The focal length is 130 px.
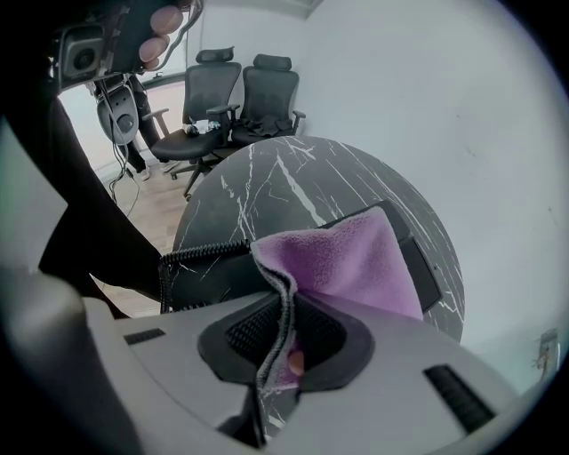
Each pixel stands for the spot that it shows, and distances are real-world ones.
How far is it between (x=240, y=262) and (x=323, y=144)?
458 mm

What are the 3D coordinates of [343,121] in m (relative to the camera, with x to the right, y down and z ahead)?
(0.365, -0.682, 0.707)

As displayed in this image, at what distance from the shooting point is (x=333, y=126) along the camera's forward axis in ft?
2.603

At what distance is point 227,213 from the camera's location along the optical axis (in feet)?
0.645

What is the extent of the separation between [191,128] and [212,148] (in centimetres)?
29.5

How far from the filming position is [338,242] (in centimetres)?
10.5

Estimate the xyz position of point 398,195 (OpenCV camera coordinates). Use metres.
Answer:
(0.352, -0.098, 0.350)

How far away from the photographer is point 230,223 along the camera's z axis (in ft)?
0.621

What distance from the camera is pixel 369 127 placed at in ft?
1.881

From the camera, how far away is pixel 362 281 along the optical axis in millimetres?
104

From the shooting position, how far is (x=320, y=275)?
0.349 ft

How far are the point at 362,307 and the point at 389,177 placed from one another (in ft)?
1.718

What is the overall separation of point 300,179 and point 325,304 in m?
0.246

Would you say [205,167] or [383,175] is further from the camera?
[205,167]

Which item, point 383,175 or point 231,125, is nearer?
point 383,175

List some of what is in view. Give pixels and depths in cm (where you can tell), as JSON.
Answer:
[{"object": "purple cloth", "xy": [351, 260], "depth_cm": 10.6}, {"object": "black desk phone", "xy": [431, 269]}]

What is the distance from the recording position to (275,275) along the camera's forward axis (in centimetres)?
10.3

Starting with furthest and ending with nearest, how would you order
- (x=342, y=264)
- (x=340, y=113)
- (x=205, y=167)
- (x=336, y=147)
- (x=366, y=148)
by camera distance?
(x=205, y=167)
(x=340, y=113)
(x=366, y=148)
(x=336, y=147)
(x=342, y=264)
